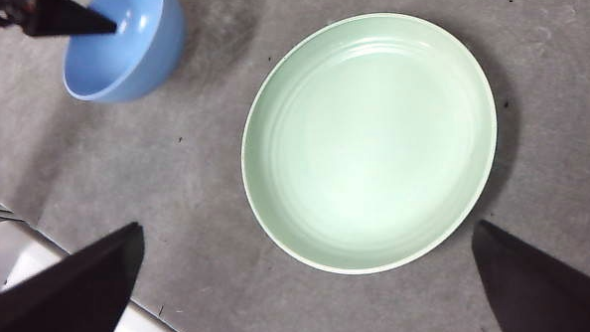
1. How far sideways must you move the gripper to be aligned with the green plate at (369, 138)? Use centimetres. Tell me briefly.
For the green plate at (369, 138): 5 centimetres to the right.
2. Give the straight-line distance between the blue bowl at (108, 70) and the tool tip. Use centimetres. Tell me briefly.
My estimate: 42 centimetres.
3. Give me the depth of the green plate at (369, 138). Use centimetres. Tell me briefly.
It's 35 centimetres away.
